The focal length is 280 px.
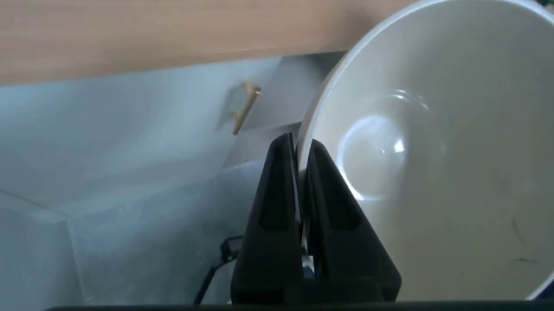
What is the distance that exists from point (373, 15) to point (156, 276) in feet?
2.897

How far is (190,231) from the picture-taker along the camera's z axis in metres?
0.911

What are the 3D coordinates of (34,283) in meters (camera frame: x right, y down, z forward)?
(-0.500, 0.258, 0.572)

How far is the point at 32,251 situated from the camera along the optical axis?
59.7 centimetres

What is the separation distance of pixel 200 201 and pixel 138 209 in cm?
18.9

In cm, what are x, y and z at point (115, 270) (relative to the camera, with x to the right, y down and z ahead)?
(-47.3, 33.0, 81.6)

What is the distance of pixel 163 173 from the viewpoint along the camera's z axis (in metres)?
0.655

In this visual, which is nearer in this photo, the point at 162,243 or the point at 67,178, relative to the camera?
the point at 67,178

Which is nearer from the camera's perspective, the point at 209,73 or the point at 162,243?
the point at 209,73

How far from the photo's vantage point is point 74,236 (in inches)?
31.40

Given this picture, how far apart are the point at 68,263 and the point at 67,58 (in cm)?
73.9

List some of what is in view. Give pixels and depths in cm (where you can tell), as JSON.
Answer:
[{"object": "brass handle", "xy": [245, 105], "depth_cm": 44.0}, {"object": "bowl", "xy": [433, 148]}]

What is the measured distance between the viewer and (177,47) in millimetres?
266

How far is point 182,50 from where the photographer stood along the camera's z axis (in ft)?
0.878

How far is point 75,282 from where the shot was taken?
2.474 feet

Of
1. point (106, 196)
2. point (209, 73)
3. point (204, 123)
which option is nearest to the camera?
point (209, 73)

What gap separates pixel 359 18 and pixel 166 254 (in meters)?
0.835

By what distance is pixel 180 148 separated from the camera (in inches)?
20.84
